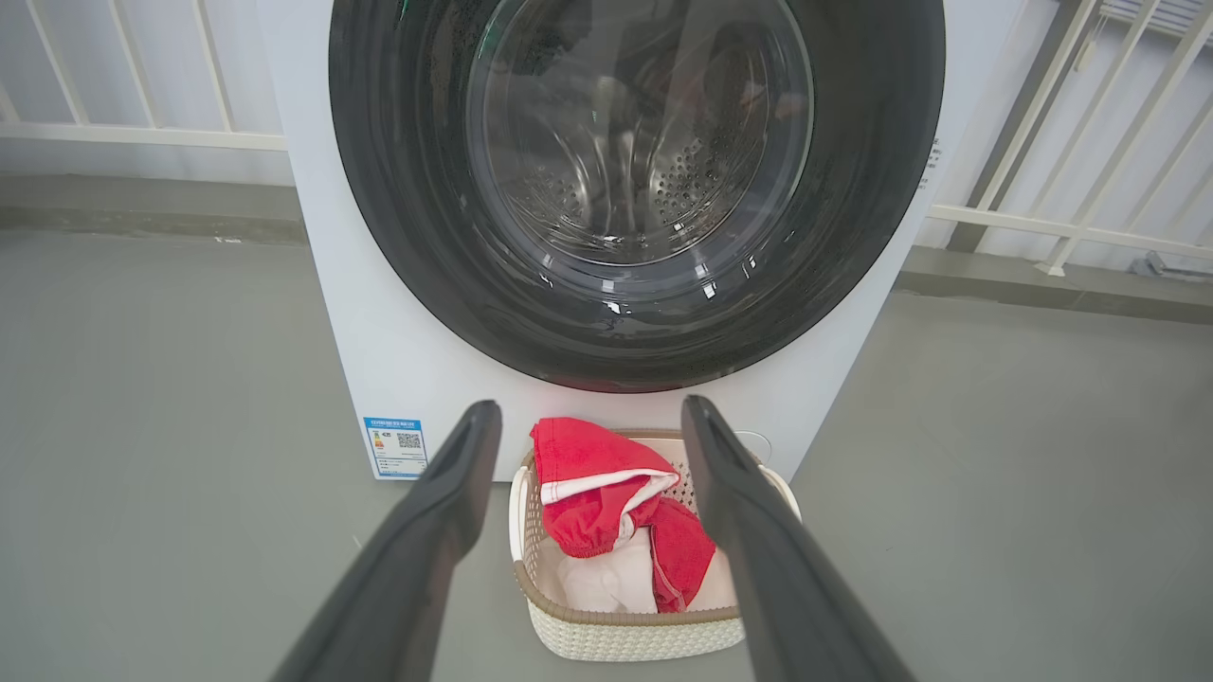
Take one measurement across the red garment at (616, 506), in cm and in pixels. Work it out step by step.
Physical span ≈ 23.2 cm
Edge pixels: (536, 457), (708, 562)
Span in the image = sqrt((708 - 536)^2 + (562 - 457)^2) = 202 px
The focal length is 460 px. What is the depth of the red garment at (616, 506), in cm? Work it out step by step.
Distance from the camera = focal length * physical span / span in the image = 460 * 23.2 / 202 = 52.8 cm
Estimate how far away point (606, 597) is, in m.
0.51
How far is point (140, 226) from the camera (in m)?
0.89
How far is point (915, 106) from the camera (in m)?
0.37
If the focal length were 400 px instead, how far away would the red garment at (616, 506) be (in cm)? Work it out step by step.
Distance from the camera = focal length * physical span / span in the image = 400 * 23.2 / 202 = 45.9 cm
